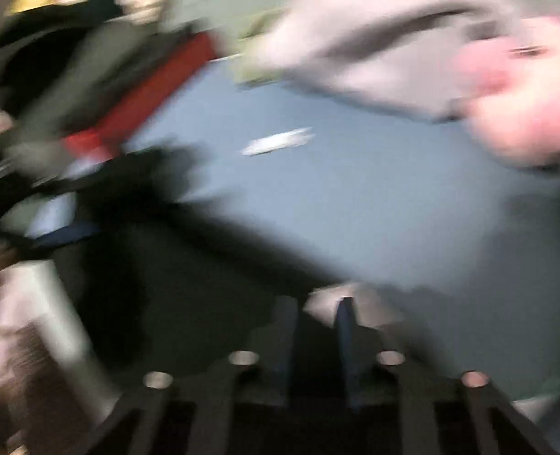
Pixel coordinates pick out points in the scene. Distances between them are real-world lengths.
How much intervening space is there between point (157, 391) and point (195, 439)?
0.076 feet

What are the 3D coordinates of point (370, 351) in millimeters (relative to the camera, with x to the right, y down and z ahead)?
(28, 40, 80)

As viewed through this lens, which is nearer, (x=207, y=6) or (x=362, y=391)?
(x=362, y=391)

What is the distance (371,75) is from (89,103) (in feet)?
1.612

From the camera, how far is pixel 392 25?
21.4cm

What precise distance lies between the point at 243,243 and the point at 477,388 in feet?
0.792

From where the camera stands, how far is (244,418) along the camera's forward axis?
0.206 ft

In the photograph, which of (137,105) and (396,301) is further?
(137,105)

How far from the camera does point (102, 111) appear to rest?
16.62 inches

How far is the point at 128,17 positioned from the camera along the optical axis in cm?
52.8

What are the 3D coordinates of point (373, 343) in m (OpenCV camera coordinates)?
(0.030, 0.039, 0.084)

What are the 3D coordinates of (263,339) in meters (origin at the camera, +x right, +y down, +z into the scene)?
(-0.006, 0.038, 0.092)

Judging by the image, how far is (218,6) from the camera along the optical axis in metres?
0.498

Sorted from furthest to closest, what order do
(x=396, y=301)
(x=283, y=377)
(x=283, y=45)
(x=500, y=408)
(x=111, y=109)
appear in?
(x=111, y=109) → (x=283, y=45) → (x=396, y=301) → (x=283, y=377) → (x=500, y=408)

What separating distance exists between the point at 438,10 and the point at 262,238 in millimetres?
296

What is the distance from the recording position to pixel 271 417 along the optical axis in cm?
6.2

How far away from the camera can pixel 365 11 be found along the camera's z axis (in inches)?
8.64

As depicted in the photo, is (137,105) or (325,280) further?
(137,105)

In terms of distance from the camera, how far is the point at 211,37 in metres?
0.544

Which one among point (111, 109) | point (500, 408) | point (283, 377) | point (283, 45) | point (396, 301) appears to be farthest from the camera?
point (111, 109)

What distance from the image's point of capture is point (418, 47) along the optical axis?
0.747 feet

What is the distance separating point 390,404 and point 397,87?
0.305 m

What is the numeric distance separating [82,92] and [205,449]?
75.0 centimetres
